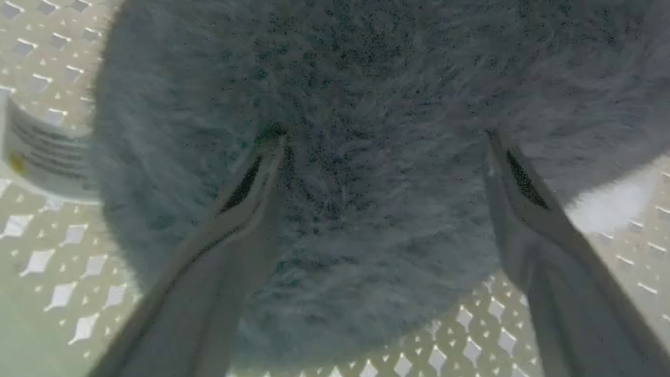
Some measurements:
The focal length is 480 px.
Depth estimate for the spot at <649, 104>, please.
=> 12.4 cm
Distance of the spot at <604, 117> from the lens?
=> 12.4 cm
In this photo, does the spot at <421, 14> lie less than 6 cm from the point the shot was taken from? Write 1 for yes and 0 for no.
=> 0
